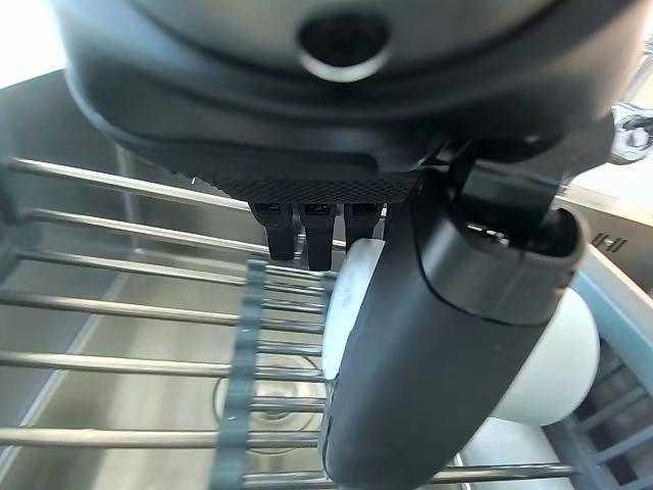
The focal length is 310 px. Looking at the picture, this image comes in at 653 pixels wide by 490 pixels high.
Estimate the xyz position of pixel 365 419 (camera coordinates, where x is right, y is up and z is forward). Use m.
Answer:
(0.006, -0.038, 0.072)

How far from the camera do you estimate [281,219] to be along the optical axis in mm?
134

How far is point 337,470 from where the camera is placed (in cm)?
8.5

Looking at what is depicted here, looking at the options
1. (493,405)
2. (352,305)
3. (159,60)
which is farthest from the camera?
(352,305)

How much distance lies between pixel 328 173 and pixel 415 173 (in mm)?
19

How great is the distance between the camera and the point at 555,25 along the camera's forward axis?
0.126ft

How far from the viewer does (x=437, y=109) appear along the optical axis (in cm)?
4.5

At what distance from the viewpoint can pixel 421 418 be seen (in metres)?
0.066

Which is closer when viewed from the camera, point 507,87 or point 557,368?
point 507,87

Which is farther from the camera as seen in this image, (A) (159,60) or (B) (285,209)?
(B) (285,209)

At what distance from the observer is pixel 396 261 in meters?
0.063

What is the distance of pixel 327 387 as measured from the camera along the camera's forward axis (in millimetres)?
145

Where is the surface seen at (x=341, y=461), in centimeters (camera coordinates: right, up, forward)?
(0.0, -5.5, 8.3)

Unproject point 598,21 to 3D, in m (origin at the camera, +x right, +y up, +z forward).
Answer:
(0.033, 0.030, 0.038)

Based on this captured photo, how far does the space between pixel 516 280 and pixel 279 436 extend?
0.409 feet

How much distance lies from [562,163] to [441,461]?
0.226 ft

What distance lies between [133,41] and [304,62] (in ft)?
0.076

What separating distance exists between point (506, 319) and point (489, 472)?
13.6 centimetres

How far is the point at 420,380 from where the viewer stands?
6.1 centimetres

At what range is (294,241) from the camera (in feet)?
0.540

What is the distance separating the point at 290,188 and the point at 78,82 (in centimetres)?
5.0

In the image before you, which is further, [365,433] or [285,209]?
[285,209]

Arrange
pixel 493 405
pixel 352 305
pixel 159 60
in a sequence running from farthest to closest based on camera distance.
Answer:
pixel 352 305 → pixel 493 405 → pixel 159 60
